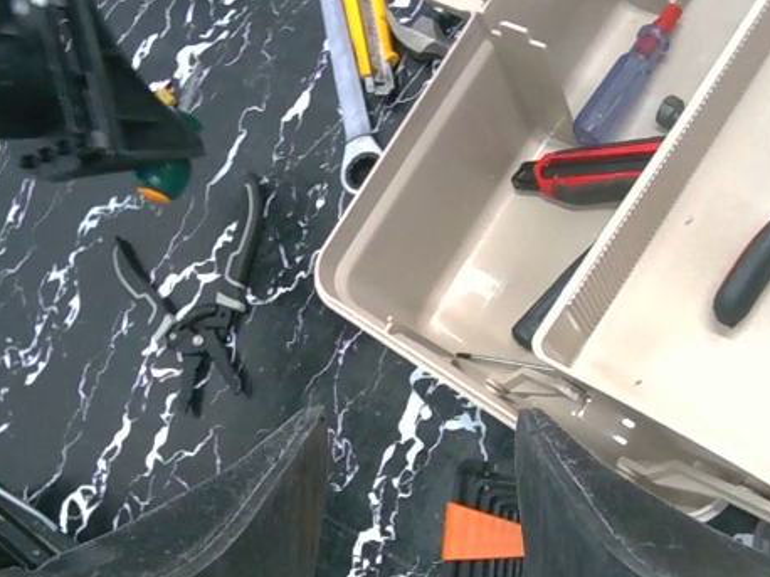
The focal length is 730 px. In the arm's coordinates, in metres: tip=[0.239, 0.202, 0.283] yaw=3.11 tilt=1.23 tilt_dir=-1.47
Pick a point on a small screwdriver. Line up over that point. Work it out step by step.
Small screwdriver: at (648, 44)
Where the gripper would land: (589, 514)
Gap right in the picture: about 0.061 m
Gap up in the picture: about 0.260 m
Picture right, in the arm's axes = (cos(yaw), sin(yaw)) = (cos(3.11), sin(3.11)) = (-1.000, 0.032)
Picture up, in the arm's axes = (-sin(yaw), cos(yaw)) = (-0.032, -1.000)
Move = gap right * picture right + gap up * picture up = 0.061 * (-1.000, 0.032) + 0.260 * (-0.032, -1.000) = (-0.069, -0.258) m
Goal = tip + move = (0.239, 0.202) + (-0.069, -0.258) = (0.170, -0.056) m
Distance to move = sqrt((-0.069)^2 + (-0.258)^2) = 0.267 m
Lined up to begin with (within 0.02 m)? 0.267 >= 0.02, so no
